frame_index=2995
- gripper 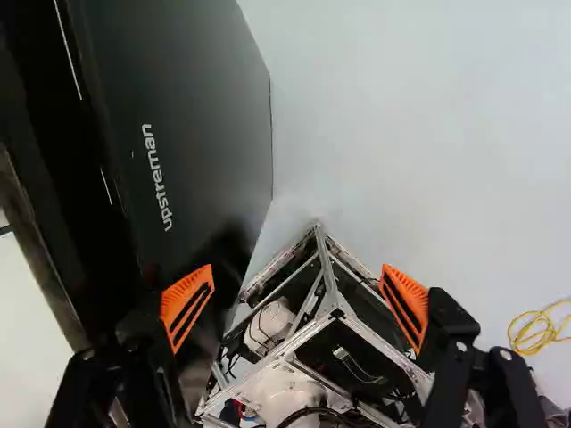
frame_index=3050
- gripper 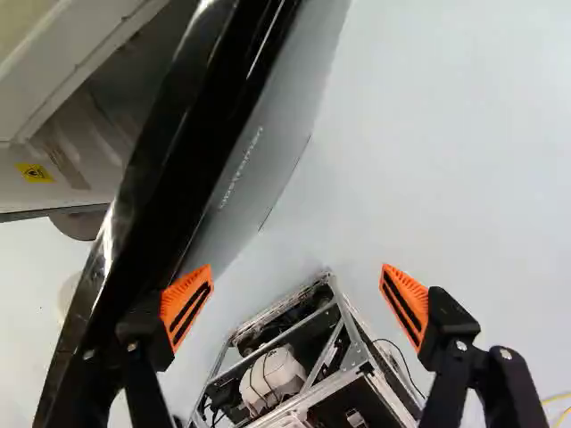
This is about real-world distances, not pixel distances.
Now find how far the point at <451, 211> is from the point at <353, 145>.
0.509 m
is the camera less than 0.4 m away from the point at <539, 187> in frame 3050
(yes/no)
no
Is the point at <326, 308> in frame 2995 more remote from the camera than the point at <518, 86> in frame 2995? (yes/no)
no
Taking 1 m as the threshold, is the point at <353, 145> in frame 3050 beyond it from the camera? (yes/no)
no
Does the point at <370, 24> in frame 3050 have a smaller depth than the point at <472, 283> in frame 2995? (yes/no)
yes
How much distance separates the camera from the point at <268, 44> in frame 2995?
0.712 m
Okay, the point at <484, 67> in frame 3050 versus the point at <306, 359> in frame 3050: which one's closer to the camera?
the point at <306, 359> in frame 3050
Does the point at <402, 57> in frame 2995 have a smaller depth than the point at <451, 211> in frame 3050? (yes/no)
yes
